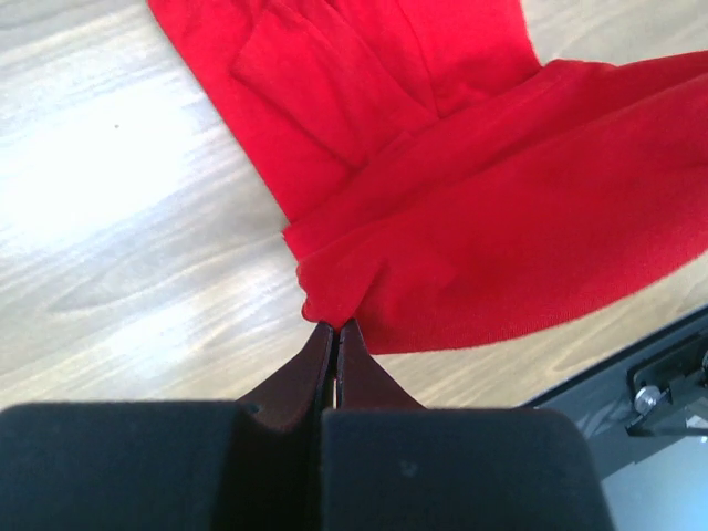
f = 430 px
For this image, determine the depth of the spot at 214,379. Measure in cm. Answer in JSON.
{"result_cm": 30.7}
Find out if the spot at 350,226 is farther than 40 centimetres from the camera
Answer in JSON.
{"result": false}
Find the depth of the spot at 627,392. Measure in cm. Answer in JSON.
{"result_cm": 41.0}
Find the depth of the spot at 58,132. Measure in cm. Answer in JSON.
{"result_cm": 24.3}
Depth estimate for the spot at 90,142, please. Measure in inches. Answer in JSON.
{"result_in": 9.8}
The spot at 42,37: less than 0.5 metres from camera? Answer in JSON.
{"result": true}
